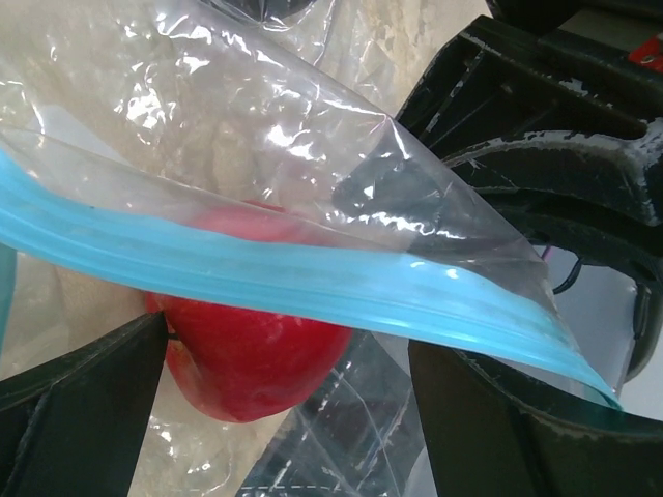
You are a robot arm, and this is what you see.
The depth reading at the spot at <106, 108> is 6.3 in.
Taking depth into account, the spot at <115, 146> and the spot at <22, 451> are 4.9 in apart.
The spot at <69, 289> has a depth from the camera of 6.1 in.
